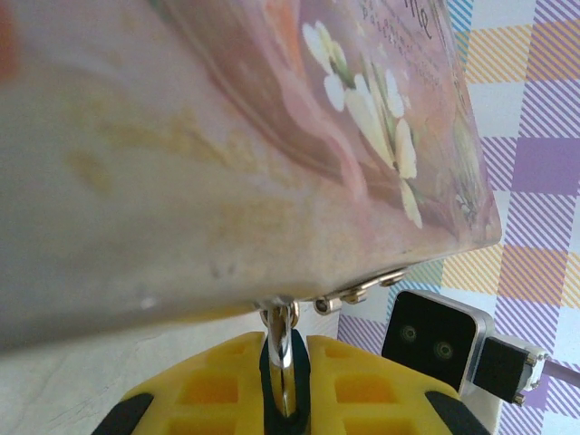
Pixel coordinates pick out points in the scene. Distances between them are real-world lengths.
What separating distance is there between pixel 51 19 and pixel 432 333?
0.176 meters

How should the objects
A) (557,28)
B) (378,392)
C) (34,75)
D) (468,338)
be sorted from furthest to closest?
(557,28) → (468,338) → (378,392) → (34,75)

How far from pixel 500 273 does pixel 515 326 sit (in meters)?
0.092

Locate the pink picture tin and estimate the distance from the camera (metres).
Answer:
(227, 136), 0.059 metres

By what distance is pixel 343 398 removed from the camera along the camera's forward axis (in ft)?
0.228

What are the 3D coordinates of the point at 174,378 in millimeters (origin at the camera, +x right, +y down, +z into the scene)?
(-21, 30, 67)

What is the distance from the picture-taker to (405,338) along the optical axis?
0.573 feet

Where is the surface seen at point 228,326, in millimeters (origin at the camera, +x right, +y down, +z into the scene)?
(-47, 90, 298)

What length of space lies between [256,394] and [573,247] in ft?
2.188

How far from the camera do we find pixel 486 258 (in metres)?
0.600

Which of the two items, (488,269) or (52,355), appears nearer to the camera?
(52,355)

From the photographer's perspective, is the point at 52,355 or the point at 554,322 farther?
the point at 554,322

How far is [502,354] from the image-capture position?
153 millimetres

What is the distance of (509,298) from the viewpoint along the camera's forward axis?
0.588m

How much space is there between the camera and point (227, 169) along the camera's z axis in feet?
0.191

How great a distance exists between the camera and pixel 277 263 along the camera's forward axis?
0.064 metres

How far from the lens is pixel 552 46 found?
0.549m

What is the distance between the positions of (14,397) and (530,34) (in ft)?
2.447
